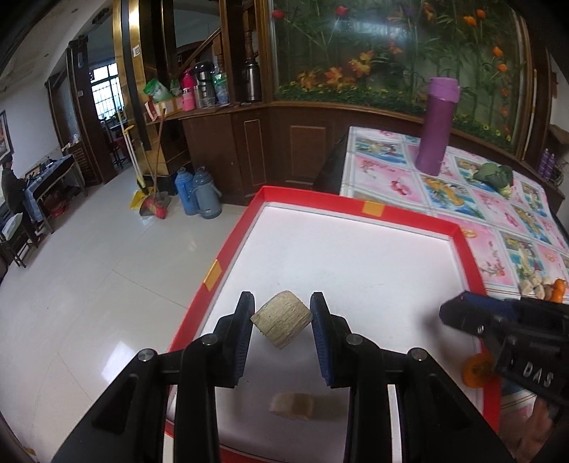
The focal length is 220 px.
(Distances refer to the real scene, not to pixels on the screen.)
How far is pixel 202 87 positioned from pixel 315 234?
1635 mm

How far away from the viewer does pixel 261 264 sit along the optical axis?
0.208 meters

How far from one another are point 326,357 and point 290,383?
81mm

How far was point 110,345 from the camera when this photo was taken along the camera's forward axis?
827 millimetres

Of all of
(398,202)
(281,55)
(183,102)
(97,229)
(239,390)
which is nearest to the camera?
(239,390)

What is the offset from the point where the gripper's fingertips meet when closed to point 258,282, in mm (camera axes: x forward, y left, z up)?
(63, 21, -3)

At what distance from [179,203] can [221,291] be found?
5.953 feet

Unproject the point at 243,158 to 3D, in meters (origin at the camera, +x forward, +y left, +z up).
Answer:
(1.394, 0.264, 0.556)

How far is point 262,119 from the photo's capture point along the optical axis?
125.1 centimetres

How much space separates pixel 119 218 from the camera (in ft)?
5.523

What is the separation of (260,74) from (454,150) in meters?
1.177

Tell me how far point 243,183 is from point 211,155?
310mm

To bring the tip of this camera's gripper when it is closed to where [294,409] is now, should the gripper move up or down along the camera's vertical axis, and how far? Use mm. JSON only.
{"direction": "down", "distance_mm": 63}

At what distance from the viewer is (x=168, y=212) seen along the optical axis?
1.676 meters

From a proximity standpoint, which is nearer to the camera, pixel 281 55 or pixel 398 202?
pixel 398 202

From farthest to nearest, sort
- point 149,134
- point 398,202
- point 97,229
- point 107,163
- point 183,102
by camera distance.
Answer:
point 107,163
point 97,229
point 149,134
point 183,102
point 398,202

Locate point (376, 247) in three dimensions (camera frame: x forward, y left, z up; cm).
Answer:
(22.4, -10.3, -0.7)

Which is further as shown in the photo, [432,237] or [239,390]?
[432,237]

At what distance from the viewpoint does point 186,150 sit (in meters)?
1.819

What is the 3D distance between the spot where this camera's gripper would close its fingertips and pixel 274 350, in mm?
50

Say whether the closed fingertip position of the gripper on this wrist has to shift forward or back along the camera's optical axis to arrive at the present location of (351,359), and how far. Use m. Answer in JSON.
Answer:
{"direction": "back", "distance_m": 0.060}

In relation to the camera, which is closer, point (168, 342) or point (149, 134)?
point (168, 342)

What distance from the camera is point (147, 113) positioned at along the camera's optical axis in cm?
131.3

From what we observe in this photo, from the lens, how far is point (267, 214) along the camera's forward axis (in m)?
0.263

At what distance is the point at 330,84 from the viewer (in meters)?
1.040

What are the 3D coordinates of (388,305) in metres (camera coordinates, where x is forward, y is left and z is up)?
(0.174, -0.095, -0.057)

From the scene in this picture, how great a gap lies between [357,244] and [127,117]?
2247 mm
